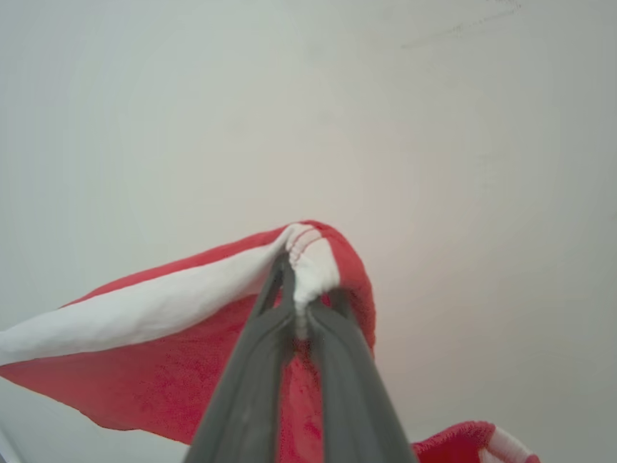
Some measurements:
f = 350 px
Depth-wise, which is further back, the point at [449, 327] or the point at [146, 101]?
point at [146, 101]

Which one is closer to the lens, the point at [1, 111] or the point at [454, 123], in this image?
point at [454, 123]

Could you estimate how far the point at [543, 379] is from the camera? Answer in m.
0.309

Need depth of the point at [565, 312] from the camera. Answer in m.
0.286

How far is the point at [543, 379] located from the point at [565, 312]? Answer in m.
0.070

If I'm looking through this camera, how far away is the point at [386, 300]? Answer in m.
0.357

